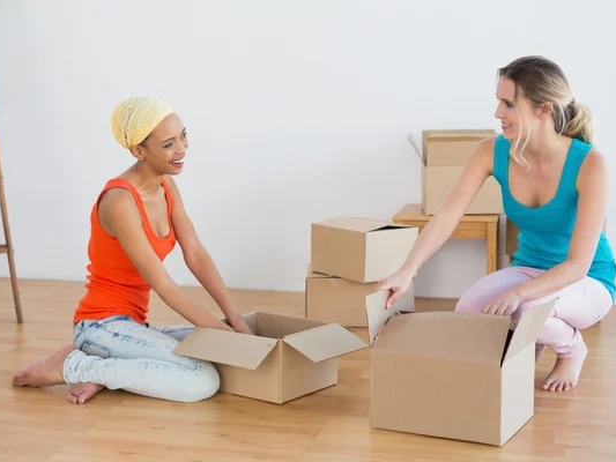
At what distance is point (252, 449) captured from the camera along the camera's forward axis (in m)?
2.20

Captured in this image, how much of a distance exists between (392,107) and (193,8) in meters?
0.93

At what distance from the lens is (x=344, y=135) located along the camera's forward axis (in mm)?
3845

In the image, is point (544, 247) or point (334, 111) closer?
point (544, 247)

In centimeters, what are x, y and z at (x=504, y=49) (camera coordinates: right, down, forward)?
(77, -71, 367)

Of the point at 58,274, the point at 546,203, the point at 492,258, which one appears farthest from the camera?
the point at 58,274

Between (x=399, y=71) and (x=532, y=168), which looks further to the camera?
(x=399, y=71)

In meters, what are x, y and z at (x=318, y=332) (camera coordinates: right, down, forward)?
(0.03, 0.27, 2.55)

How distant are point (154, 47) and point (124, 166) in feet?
1.74

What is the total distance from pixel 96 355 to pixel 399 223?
136cm

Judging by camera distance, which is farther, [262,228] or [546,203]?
[262,228]

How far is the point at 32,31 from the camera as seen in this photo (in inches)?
162

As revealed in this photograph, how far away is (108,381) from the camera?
2540 millimetres

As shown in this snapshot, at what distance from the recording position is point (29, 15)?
4.10m

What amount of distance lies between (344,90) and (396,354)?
1830mm

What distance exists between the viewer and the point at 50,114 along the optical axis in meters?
4.14

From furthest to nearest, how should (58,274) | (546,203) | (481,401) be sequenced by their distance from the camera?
(58,274) → (546,203) → (481,401)

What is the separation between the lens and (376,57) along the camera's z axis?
3.77 meters

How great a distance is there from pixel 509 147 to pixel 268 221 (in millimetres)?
1553

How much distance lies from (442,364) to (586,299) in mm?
609

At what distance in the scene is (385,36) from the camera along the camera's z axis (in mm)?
3755

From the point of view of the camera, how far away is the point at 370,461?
2119 mm

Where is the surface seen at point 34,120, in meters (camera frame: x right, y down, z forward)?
(-1.21, -0.49, 4.15)
